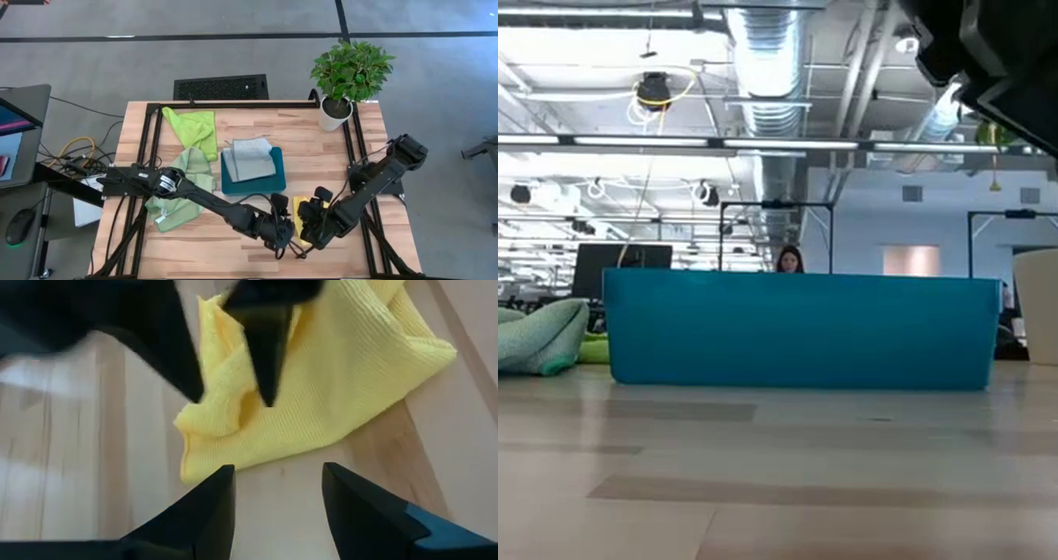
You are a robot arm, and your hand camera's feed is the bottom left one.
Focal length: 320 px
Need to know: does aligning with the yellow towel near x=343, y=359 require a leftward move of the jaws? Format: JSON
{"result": false}

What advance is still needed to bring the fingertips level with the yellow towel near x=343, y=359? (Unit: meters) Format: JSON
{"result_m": 0.08}

